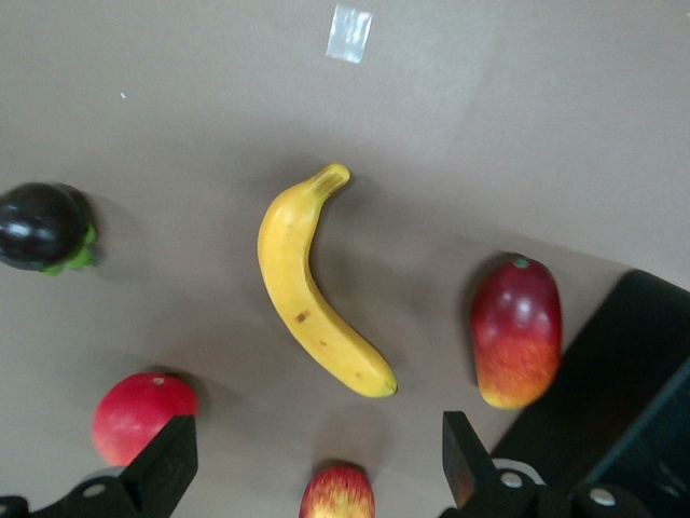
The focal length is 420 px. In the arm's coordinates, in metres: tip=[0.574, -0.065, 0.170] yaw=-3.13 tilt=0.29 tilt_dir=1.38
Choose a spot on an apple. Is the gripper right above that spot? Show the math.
Apple: pixel (337, 492)
Going straight down, the gripper lands at: (347, 262)
Error right in the image ≈ -0.011 m
Error up in the image ≈ -0.197 m
Image right, in the arm's axes = (cos(yaw), sin(yaw)) = (cos(-3.13), sin(-3.13)) = (-1.000, -0.012)
Image up, in the arm's axes = (-sin(yaw), cos(yaw)) = (0.012, -1.000)
Move = error right * image right + error up * image up = -0.011 * (-1.000, -0.012) + (-0.197) * (0.012, -1.000) = (0.009, 0.197) m
Target = tip + move = (0.574, -0.065) + (0.009, 0.197) = (0.583, 0.132) m
Distance to move = sqrt(0.009^2 + 0.197^2) = 0.197 m
Lined up (within 0.02 m)? 0.197 >= 0.02, so no
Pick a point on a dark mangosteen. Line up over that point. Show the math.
Dark mangosteen: pixel (44, 223)
Going straight down, the gripper lands at: (347, 262)
Error right in the image ≈ -0.200 m
Error up in the image ≈ 0.046 m
Image right, in the arm's axes = (cos(yaw), sin(yaw)) = (cos(-3.13), sin(-3.13)) = (-1.000, -0.012)
Image up, in the arm's axes = (-sin(yaw), cos(yaw)) = (0.012, -1.000)
Move = error right * image right + error up * image up = -0.200 * (-1.000, -0.012) + 0.046 * (0.012, -1.000) = (0.201, -0.044) m
Target = tip + move = (0.574, -0.065) + (0.201, -0.044) = (0.775, -0.109) m
Distance to move = sqrt(0.201^2 + (-0.044)^2) = 0.206 m
Lined up before moving (within 0.02 m)? 0.206 >= 0.02, so no
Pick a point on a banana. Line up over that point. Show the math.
Banana: pixel (312, 287)
Going straight down, the gripper lands at: (347, 262)
Error right in the image ≈ -0.026 m
Error up in the image ≈ -0.012 m
Image right, in the arm's axes = (cos(yaw), sin(yaw)) = (cos(-3.13), sin(-3.13)) = (-1.000, -0.012)
Image up, in the arm's axes = (-sin(yaw), cos(yaw)) = (0.012, -1.000)
Move = error right * image right + error up * image up = -0.026 * (-1.000, -0.012) + (-0.012) * (0.012, -1.000) = (0.026, 0.012) m
Target = tip + move = (0.574, -0.065) + (0.026, 0.012) = (0.600, -0.053) m
Distance to move = sqrt(0.026^2 + 0.012^2) = 0.029 m
Lined up before moving (within 0.02 m)? 0.029 >= 0.02, so no
